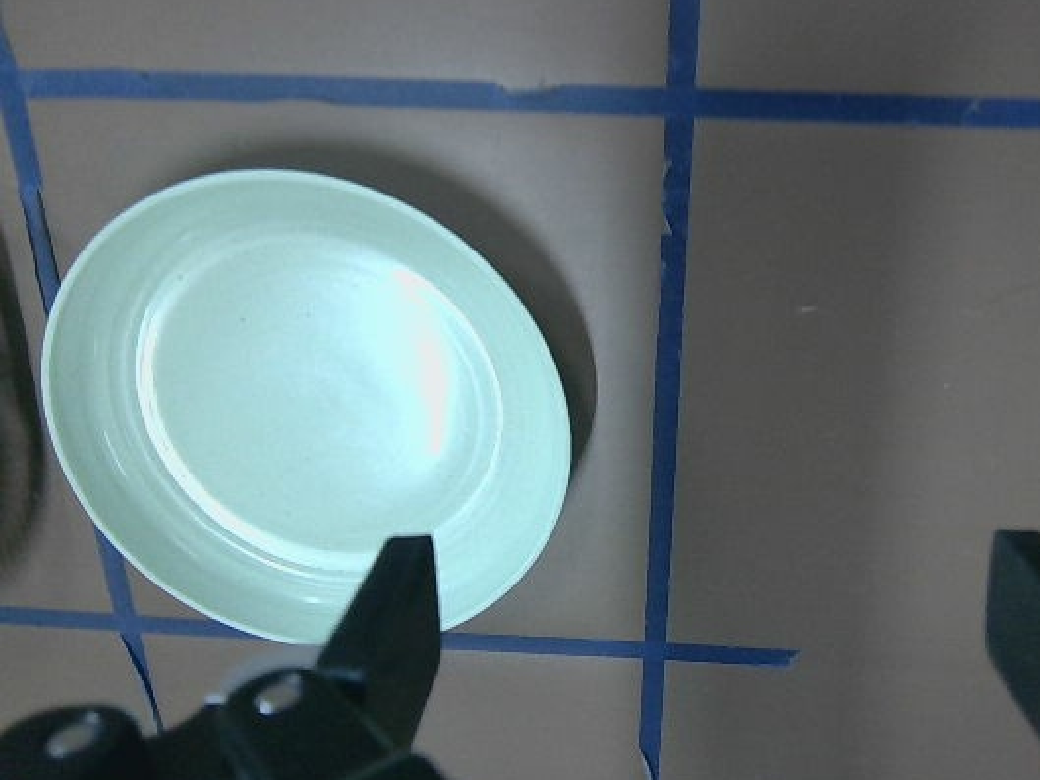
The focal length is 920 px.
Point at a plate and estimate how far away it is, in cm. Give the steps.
Position in the image: (295, 378)
Edge pixels: (50, 430), (556, 376)
Size in pixels = √((556 - 50)² + (430 - 376)²) = 509 px
Physical size ≈ 19.3 cm
Distance from the camera = focal length × physical size / size in pixels = 920 × 19.3 / 509 = 34.9 cm
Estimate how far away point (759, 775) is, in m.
0.429
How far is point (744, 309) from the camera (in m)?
0.343
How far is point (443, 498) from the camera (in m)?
0.370
